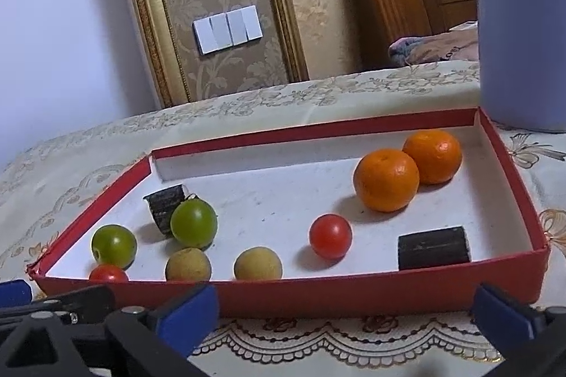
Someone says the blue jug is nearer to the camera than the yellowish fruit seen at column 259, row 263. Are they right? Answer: no
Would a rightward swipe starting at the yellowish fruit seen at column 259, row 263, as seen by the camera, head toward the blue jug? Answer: yes
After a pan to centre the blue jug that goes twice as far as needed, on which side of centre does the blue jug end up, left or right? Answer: left
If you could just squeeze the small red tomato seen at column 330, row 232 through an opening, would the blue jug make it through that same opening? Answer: no
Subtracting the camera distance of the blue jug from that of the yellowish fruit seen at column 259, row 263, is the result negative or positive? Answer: negative
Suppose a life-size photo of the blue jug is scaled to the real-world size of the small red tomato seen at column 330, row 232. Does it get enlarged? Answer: no
